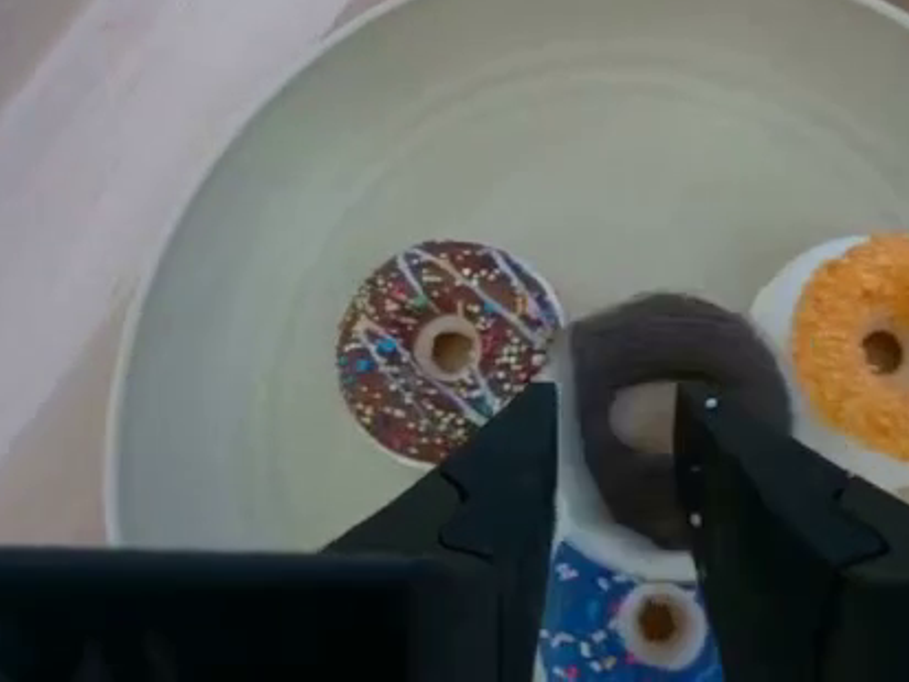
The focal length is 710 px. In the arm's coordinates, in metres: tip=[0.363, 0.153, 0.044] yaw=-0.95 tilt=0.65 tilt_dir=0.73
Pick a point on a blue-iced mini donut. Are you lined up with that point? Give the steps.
Blue-iced mini donut: at (637, 612)
Going straight down, the gripper lands at: (600, 419)
Gap right in the image ≈ 0.006 m
Gap up in the image ≈ -0.030 m
Image right, in the arm's axes = (cos(yaw), sin(yaw)) = (cos(-0.95), sin(-0.95)) = (0.582, -0.813)
Image up, in the arm's axes = (-sin(yaw), cos(yaw)) = (0.813, 0.582)
Move = gap right * image right + gap up * image up = 0.006 * (0.582, -0.813) + (-0.030) * (0.813, 0.582) = (-0.021, -0.022) m
New position = tip + move = (0.363, 0.153) + (-0.021, -0.022) = (0.342, 0.131) m
Distance to move = sqrt((-0.021)^2 + (-0.022)^2) = 0.030 m
Lined up (within 0.02 m)? 0.030 >= 0.02, so no
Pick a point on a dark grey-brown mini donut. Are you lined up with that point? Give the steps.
Dark grey-brown mini donut: at (672, 357)
Going straight down, the gripper lands at: (600, 419)
Gap right in the image ≈ 0.013 m
Gap up in the image ≈ 0.011 m
Image right, in the arm's axes = (cos(yaw), sin(yaw)) = (cos(-0.95), sin(-0.95)) = (0.582, -0.813)
Image up, in the arm's axes = (-sin(yaw), cos(yaw)) = (0.813, 0.582)
Move = gap right * image right + gap up * image up = 0.013 * (0.582, -0.813) + 0.011 * (0.813, 0.582) = (0.017, -0.004) m
New position = tip + move = (0.363, 0.153) + (0.017, -0.004) = (0.380, 0.149) m
Distance to move = sqrt(0.017^2 + (-0.004)^2) = 0.017 m
Lined up (within 0.02 m)? 0.017 < 0.02, so yes
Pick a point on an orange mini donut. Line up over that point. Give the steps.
Orange mini donut: at (907, 348)
Going straight down, the gripper lands at: (600, 419)
Gap right in the image ≈ 0.057 m
Gap up in the image ≈ 0.014 m
Image right, in the arm's axes = (cos(yaw), sin(yaw)) = (cos(-0.95), sin(-0.95)) = (0.582, -0.813)
Image up, in the arm's axes = (-sin(yaw), cos(yaw)) = (0.813, 0.582)
Move = gap right * image right + gap up * image up = 0.057 * (0.582, -0.813) + 0.014 * (0.813, 0.582) = (0.045, -0.038) m
New position = tip + move = (0.363, 0.153) + (0.045, -0.038) = (0.408, 0.115) m
Distance to move = sqrt(0.045^2 + (-0.038)^2) = 0.059 m
Lined up already (within 0.02 m)? 0.059 >= 0.02, so no
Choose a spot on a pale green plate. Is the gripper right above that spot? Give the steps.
Pale green plate: at (265, 177)
Going straight down, the gripper lands at: (600, 419)
Gap right in the image ≈ -0.070 m
Gap up in the image ≈ 0.055 m
Image right, in the arm's axes = (cos(yaw), sin(yaw)) = (cos(-0.95), sin(-0.95)) = (0.582, -0.813)
Image up, in the arm's axes = (-sin(yaw), cos(yaw)) = (0.813, 0.582)
Move = gap right * image right + gap up * image up = -0.070 * (0.582, -0.813) + 0.055 * (0.813, 0.582) = (0.004, 0.089) m
New position = tip + move = (0.363, 0.153) + (0.004, 0.089) = (0.367, 0.242) m
Distance to move = sqrt(0.004^2 + 0.089^2) = 0.089 m
Lined up (within 0.02 m)? 0.089 >= 0.02, so no
